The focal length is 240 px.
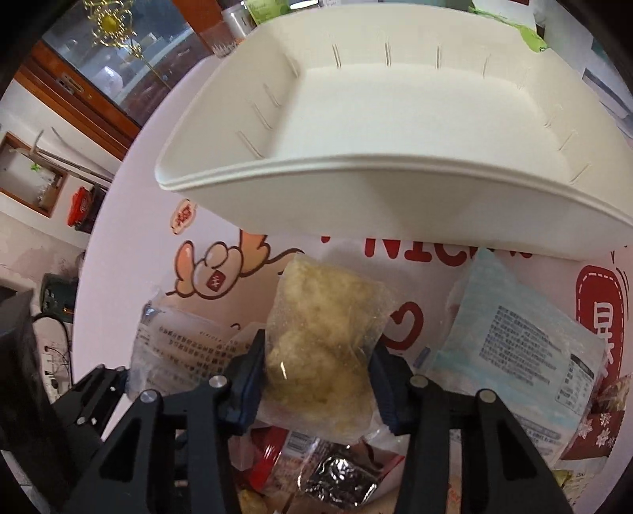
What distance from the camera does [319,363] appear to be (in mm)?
98

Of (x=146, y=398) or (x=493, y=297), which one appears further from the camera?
(x=493, y=297)

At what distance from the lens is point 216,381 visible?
7.5cm

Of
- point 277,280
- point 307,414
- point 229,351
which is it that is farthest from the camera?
point 277,280

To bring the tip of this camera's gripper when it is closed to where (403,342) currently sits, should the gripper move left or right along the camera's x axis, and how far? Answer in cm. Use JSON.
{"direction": "right", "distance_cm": 5.0}

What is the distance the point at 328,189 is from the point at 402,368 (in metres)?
0.08

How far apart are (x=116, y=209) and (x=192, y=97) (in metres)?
0.23

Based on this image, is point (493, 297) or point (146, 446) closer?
point (146, 446)

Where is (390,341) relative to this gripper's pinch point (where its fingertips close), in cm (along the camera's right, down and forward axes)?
(4.2, 0.5, 0.7)

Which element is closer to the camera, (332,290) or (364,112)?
(332,290)

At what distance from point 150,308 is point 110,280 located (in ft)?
0.60

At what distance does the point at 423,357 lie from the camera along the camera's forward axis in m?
0.12

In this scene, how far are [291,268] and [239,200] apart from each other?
4.3 centimetres

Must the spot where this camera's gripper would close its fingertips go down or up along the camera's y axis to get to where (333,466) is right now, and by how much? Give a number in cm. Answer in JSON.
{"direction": "down", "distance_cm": 8.5}

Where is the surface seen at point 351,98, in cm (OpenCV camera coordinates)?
(3.4, -17.1, 19.2)

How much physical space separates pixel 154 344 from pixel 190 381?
1.49 inches

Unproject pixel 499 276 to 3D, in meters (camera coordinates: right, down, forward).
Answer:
(0.100, 0.002, 0.106)

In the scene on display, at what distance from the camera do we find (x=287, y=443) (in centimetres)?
13.3

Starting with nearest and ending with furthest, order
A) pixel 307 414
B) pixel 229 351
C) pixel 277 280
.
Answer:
1. pixel 307 414
2. pixel 229 351
3. pixel 277 280

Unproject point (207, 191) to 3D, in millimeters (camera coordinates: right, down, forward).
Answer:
(-52, -39, 102)

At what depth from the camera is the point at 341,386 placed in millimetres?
97

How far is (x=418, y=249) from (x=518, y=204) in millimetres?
78

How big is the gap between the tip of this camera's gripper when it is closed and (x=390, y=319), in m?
0.04

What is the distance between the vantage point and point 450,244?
14.0 cm

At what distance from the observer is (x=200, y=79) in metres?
0.32

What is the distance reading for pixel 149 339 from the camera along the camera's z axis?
125mm

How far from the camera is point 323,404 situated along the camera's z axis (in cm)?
9.6
